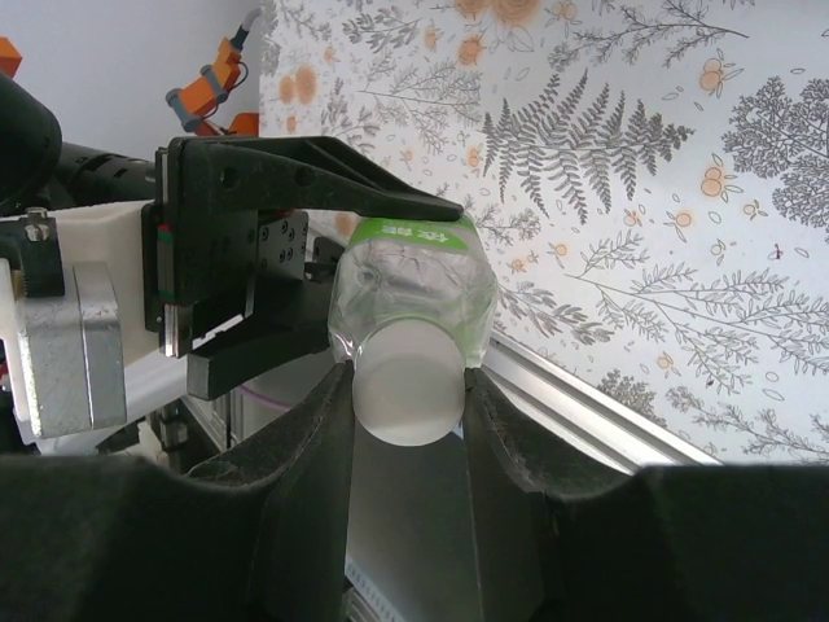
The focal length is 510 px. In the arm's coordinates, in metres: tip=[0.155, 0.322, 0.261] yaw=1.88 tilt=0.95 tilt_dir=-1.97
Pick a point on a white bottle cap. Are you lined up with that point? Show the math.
White bottle cap: pixel (408, 382)
Where the gripper would land, going straight down: (411, 374)
Gap right in the picture ~ 0.002 m
Gap up in the picture ~ -0.002 m
Picture right, in the arm's axes = (cos(yaw), sin(yaw)) = (cos(1.88), sin(1.88)) = (-0.304, 0.953)
Picture up, in the arm's axes = (-sin(yaw), cos(yaw)) = (-0.953, -0.304)
Move = gap right * picture right + gap up * picture up = 0.002 * (-0.304, 0.953) + (-0.002) * (-0.953, -0.304) = (0.001, 0.003) m
New position = tip + move = (0.155, 0.322) + (0.001, 0.003) = (0.156, 0.325) m
Distance to move = sqrt(0.001**2 + 0.003**2) = 0.003 m
Lined up (within 0.02 m)? 0.003 < 0.02, so yes
